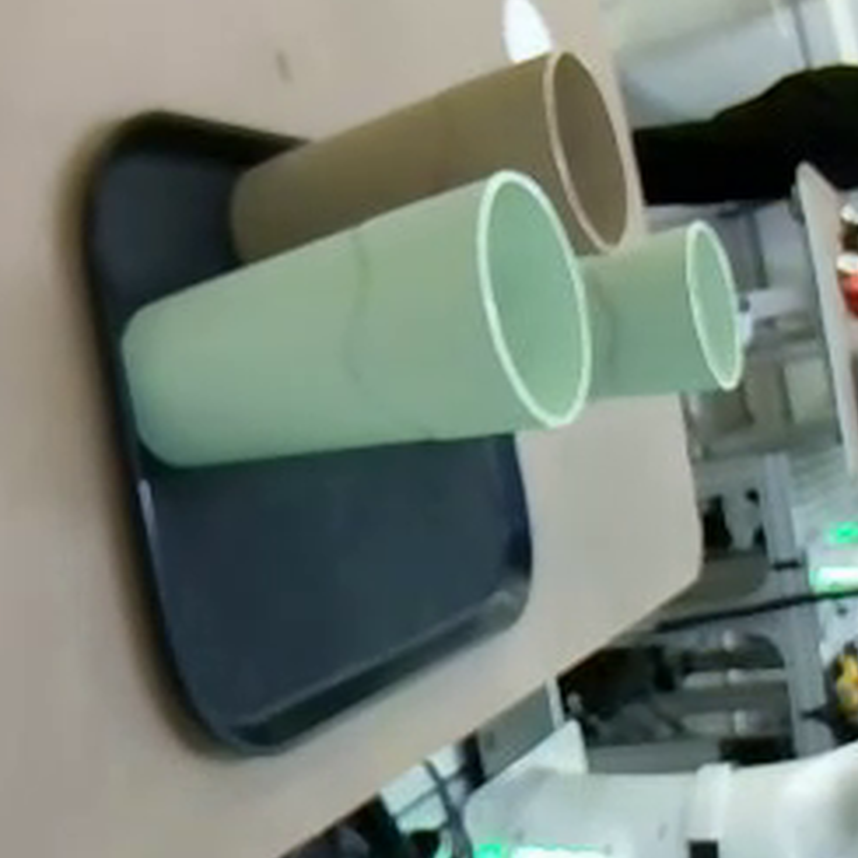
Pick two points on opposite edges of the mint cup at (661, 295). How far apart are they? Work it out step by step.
Physical size ≈ 7.9 cm
Endpoints: (658, 235), (668, 392)
Apparent size = sqrt((668 - 658)^2 + (392 - 235)^2) = 157 px
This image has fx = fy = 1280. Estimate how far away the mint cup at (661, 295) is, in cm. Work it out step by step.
Depth = focal length * physical size / apparent size = 1280 * 7.9 / 157 = 64.4 cm
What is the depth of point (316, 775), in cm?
55.1
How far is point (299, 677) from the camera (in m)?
0.55
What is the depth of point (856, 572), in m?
2.48
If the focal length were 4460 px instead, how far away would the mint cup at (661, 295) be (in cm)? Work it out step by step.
Depth = focal length * physical size / apparent size = 4460 * 7.9 / 157 = 224.4 cm
